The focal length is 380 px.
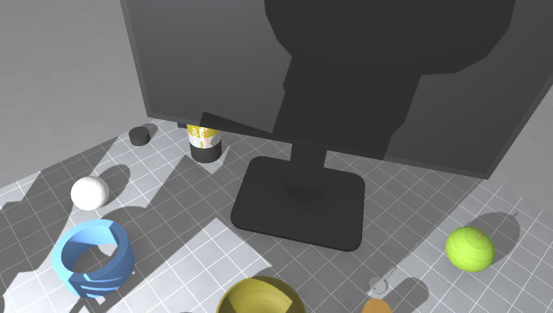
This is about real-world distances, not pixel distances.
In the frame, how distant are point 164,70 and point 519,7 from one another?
1.413 feet

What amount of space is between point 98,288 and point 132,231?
0.110 m

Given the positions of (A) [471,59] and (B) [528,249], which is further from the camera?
(B) [528,249]

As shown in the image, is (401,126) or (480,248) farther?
(480,248)

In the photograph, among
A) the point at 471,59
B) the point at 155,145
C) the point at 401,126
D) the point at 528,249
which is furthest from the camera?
the point at 155,145

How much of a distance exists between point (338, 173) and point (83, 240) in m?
0.441

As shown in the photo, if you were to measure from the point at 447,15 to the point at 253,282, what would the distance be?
1.349 ft

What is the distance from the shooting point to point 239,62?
1.627ft

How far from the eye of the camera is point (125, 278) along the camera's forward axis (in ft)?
1.794

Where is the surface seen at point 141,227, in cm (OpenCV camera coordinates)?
(-21.9, 11.6, 61.5)

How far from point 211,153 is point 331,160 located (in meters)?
0.234

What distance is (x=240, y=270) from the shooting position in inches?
22.53

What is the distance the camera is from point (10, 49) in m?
2.101

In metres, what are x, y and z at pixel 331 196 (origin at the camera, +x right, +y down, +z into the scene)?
(0.098, 0.071, 0.671)

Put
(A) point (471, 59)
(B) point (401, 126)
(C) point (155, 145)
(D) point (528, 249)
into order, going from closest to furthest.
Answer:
(A) point (471, 59) < (B) point (401, 126) < (D) point (528, 249) < (C) point (155, 145)

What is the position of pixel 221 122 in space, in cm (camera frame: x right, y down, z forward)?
(-8.4, -5.2, 57.6)

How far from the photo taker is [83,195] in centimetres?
59.5

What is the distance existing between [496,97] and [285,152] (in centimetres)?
39.5

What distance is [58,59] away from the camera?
6.741 ft

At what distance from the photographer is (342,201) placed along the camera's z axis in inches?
26.14

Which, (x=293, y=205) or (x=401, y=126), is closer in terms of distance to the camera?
(x=401, y=126)

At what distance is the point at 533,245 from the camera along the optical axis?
0.633 metres

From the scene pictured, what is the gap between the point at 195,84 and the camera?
0.536m
